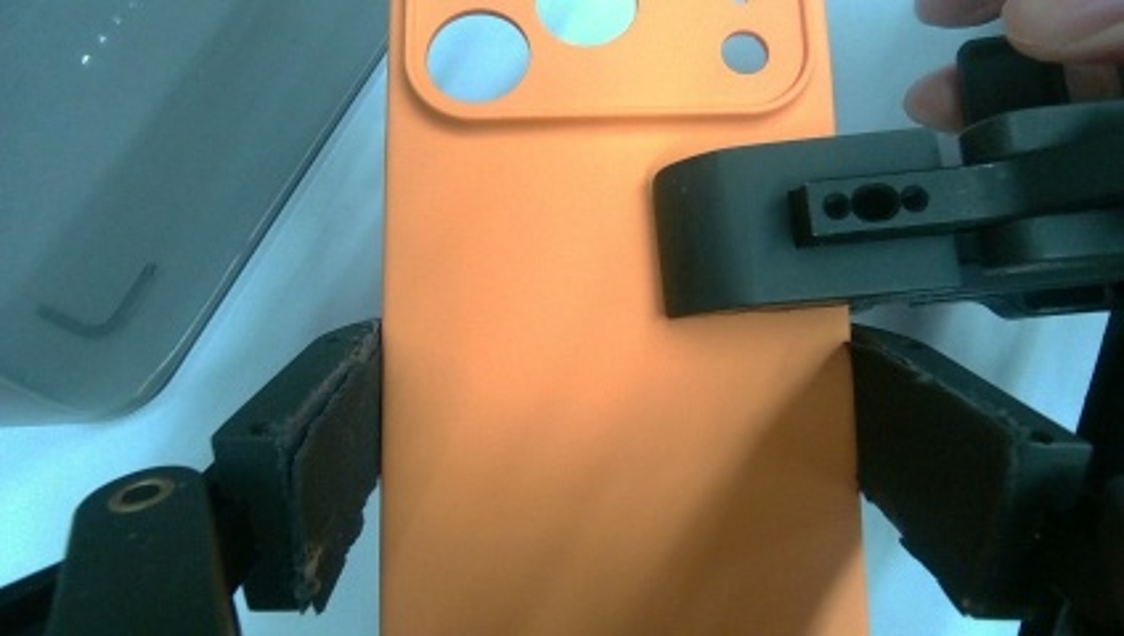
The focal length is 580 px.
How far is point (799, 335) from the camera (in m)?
0.083
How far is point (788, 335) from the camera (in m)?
0.083
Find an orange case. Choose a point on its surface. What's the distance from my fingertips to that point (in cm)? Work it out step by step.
Where the fingertips would meet: at (611, 356), depth ≈ 11.4 cm
Orange case: at (621, 494), depth ≈ 8.1 cm
Ahead = object depth − fingertip depth = 8.1 − 11.4 = -3.3 cm
Right of the fingertips ≈ -0.1 cm
Down from the fingertips ≈ 1.7 cm
Straight-line distance = √(ahead² + right² + down²) = √((-3.3)² + (-0.1)² + 1.7²) = 3.7 cm
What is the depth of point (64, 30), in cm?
15.3
